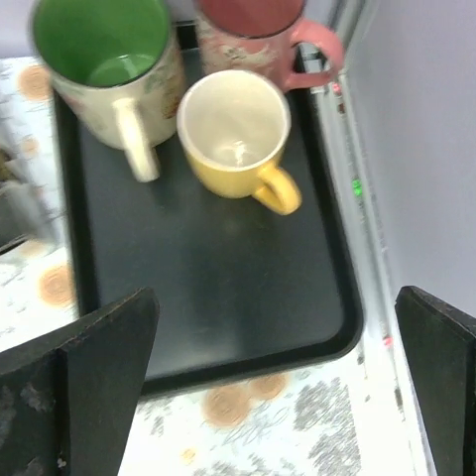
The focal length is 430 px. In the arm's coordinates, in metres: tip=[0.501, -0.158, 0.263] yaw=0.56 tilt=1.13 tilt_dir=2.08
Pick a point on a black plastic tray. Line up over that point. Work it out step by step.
Black plastic tray: pixel (247, 270)
Going straight down, the gripper lands at: (253, 332)
Error right in the picture ≈ -0.006 m
Error up in the picture ≈ 0.057 m
Picture right, in the arm's axes = (cos(yaw), sin(yaw)) = (cos(0.56), sin(0.56)) = (0.847, 0.531)
Picture up, in the arm's axes = (-sin(yaw), cos(yaw)) = (-0.531, 0.847)
Move = error right × picture right + error up × picture up = -0.006 × (0.847, 0.531) + 0.057 × (-0.531, 0.847) = (-0.035, 0.045) m
New position = tip + move = (0.501, -0.158) + (-0.035, 0.045) = (0.466, -0.113) m
Length of the move = √((-0.035)² + 0.045²) = 0.057 m
Lined up already (within 0.02 m)? 0.057 ≥ 0.02, so no
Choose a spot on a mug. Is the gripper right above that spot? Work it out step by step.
Mug: pixel (235, 119)
Going straight down, the gripper lands at: (253, 332)
Error right in the picture ≈ -0.019 m
Error up in the picture ≈ 0.178 m
Picture right, in the arm's axes = (cos(yaw), sin(yaw)) = (cos(0.56), sin(0.56)) = (0.847, 0.531)
Picture up, in the arm's axes = (-sin(yaw), cos(yaw)) = (-0.531, 0.847)
Move = error right × picture right + error up × picture up = -0.019 × (0.847, 0.531) + 0.178 × (-0.531, 0.847) = (-0.111, 0.141) m
New position = tip + move = (0.501, -0.158) + (-0.111, 0.141) = (0.390, -0.017) m
Length of the move = √((-0.111)² + 0.141²) = 0.179 m
Lined up (within 0.02 m)? 0.179 ≥ 0.02, so no
